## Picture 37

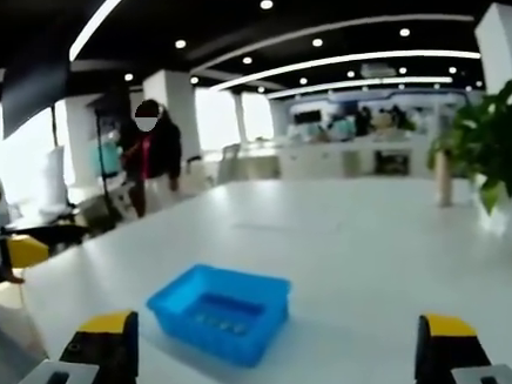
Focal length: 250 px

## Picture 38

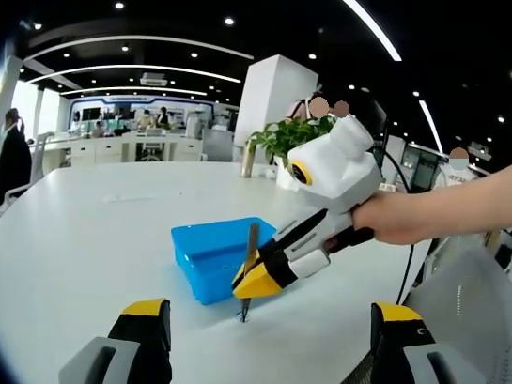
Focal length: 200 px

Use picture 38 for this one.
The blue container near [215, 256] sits 32 centimeters from the camera.
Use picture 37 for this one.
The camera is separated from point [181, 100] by 393 centimeters.
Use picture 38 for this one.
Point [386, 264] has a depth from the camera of 35 centimeters.
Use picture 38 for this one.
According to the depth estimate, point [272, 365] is 14 centimeters from the camera.
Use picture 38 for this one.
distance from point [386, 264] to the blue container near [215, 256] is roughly 36 centimeters
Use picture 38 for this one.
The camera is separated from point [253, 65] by 311 centimeters.
